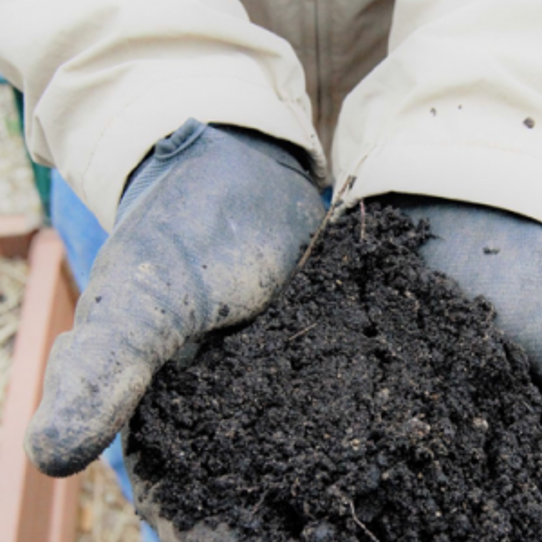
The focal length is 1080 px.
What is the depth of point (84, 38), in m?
0.450
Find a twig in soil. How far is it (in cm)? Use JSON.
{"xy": [322, 224], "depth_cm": 45.0}
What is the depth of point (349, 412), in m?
0.404
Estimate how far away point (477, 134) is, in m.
0.447
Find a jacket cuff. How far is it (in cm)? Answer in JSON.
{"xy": [483, 185], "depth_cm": 44.3}
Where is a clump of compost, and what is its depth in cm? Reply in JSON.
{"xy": [355, 434], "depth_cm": 39.7}
